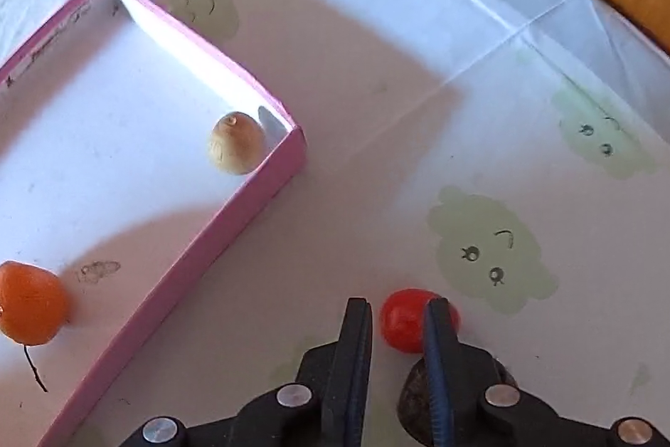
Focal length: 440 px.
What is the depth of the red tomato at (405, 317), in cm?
17.5
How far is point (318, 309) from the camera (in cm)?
17.6
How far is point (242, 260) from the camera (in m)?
0.181
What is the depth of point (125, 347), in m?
0.147
